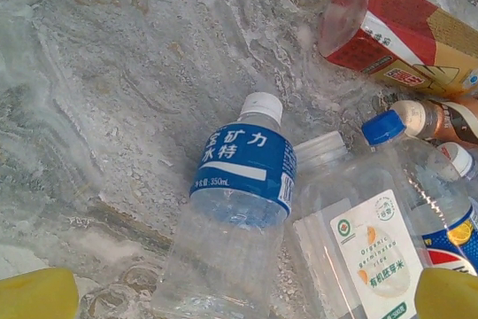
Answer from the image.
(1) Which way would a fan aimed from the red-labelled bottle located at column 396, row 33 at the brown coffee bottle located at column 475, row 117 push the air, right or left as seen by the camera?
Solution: Right
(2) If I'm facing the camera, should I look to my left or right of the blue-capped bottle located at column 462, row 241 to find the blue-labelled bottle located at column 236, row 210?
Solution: Right
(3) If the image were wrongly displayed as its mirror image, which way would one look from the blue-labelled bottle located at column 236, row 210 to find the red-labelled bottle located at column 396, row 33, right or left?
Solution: Left
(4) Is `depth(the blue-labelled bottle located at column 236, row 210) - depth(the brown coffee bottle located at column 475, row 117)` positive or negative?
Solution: Negative
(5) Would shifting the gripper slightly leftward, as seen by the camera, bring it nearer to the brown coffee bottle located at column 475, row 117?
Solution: No
